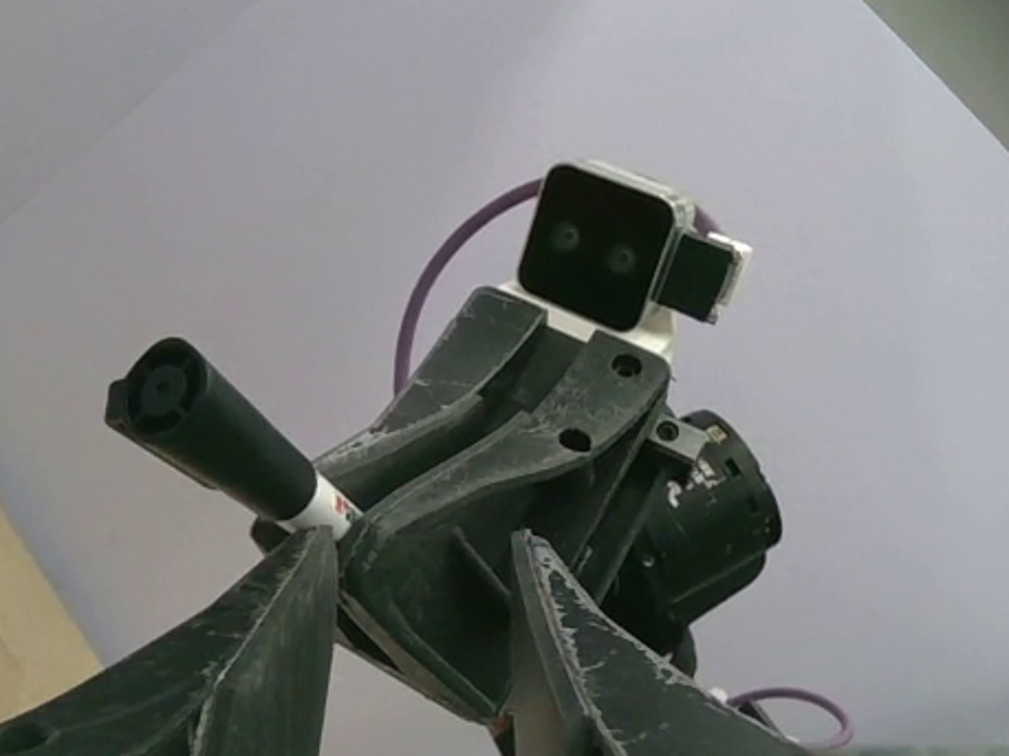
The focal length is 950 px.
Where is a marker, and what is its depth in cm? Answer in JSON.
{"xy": [177, 411], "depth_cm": 10.3}
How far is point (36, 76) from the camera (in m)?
0.827
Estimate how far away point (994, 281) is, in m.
0.799
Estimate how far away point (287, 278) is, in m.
0.910
